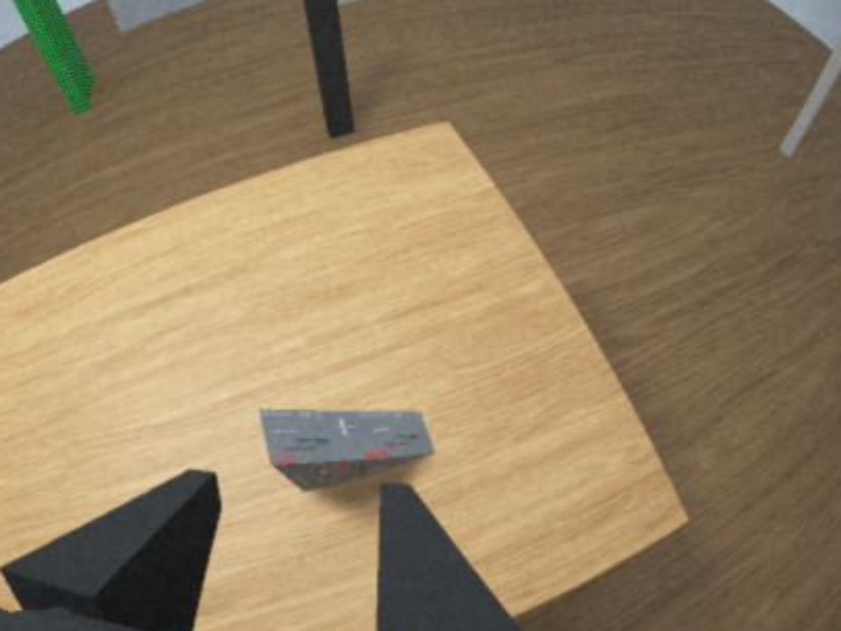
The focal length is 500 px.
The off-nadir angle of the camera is 30°.
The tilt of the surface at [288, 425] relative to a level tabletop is 42°.
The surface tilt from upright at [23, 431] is 90°.
